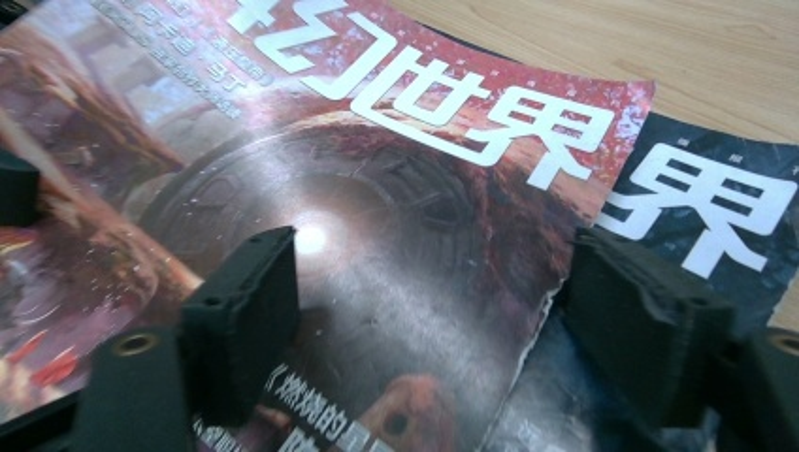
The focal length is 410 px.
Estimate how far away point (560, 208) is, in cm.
11.4
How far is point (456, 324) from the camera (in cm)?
9.4
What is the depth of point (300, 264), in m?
0.10
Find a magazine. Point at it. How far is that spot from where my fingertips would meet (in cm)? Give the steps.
Where the fingertips would meet: pixel (431, 249), depth ~ 11.2 cm
Magazine: pixel (215, 121), depth ~ 13.3 cm
Ahead = object depth - fingertip depth = 13.3 - 11.2 = 2.1 cm
Right of the fingertips ~ -6.8 cm
Down from the fingertips ~ -4.0 cm
Straight-line distance = sqrt(ahead**2 + right**2 + down**2) = sqrt(2.1**2 + (-6.8)**2 + (-4.0)**2) = 8.2 cm
